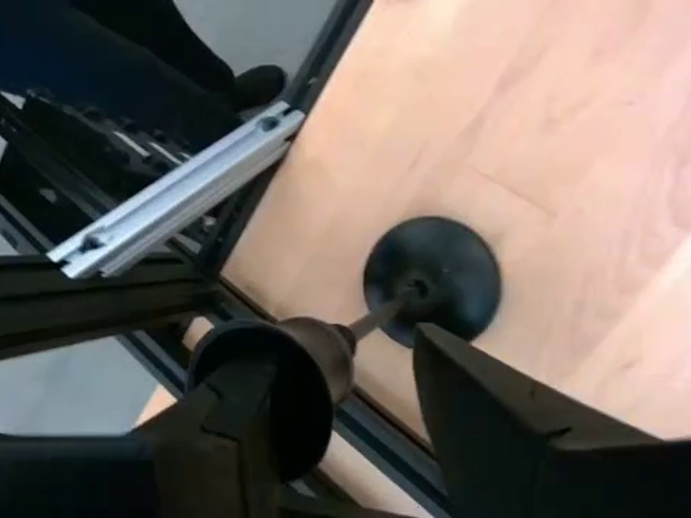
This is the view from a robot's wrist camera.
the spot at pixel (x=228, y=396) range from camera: 0.068 m.
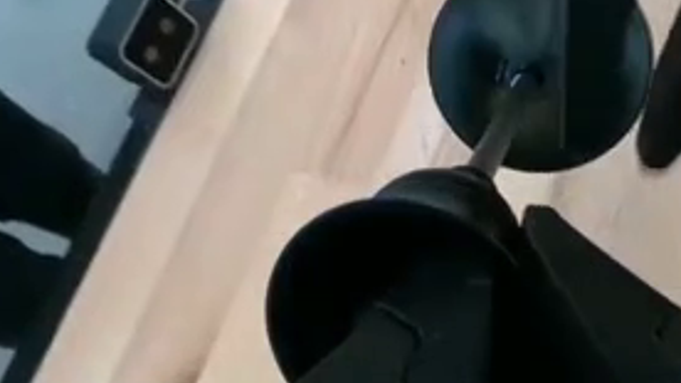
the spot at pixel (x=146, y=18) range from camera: 0.429 m.
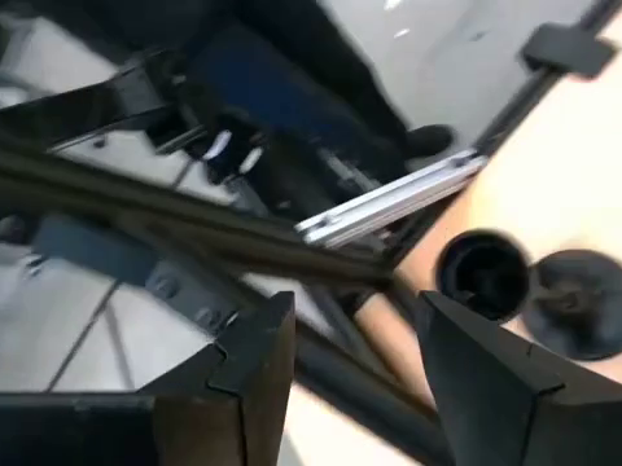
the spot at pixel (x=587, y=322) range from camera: 0.245 m.
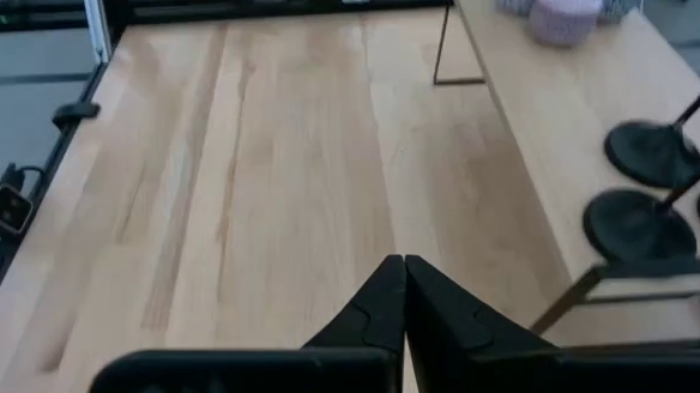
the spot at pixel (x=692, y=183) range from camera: 0.214 m.
